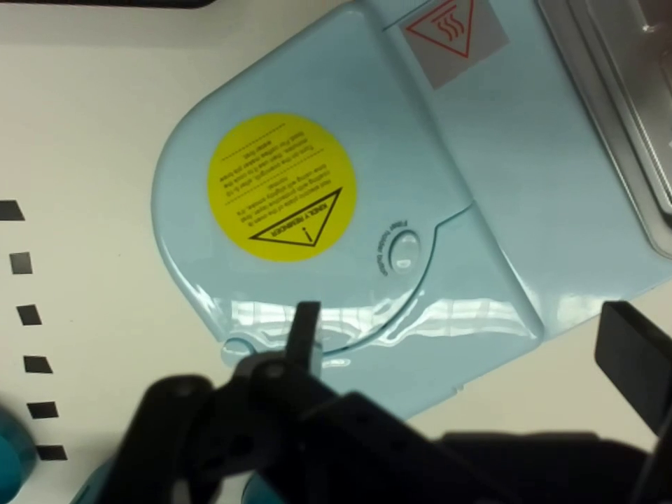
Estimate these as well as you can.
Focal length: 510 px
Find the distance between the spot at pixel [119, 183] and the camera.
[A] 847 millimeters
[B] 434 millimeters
[B] 434 millimeters
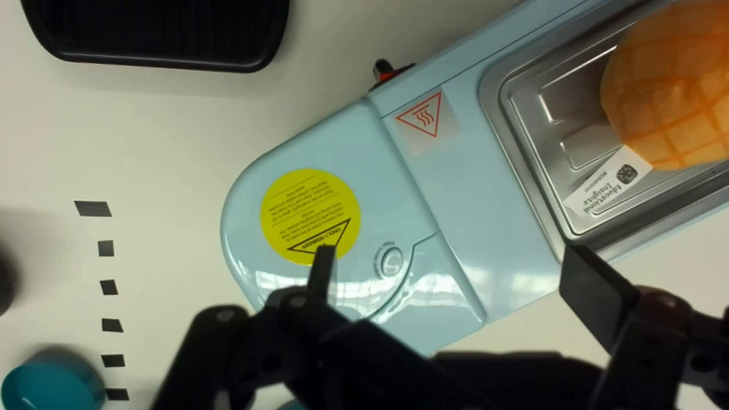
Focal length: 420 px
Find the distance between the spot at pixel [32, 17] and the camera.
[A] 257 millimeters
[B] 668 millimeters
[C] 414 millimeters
[C] 414 millimeters
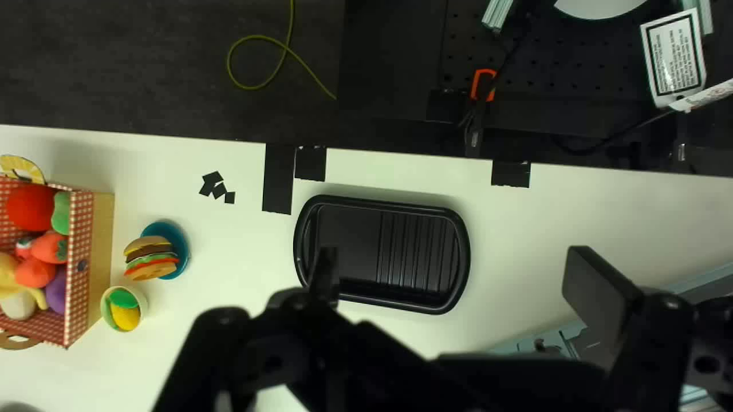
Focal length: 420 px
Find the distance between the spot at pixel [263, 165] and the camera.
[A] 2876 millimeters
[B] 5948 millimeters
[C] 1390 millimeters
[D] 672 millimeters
[D] 672 millimeters
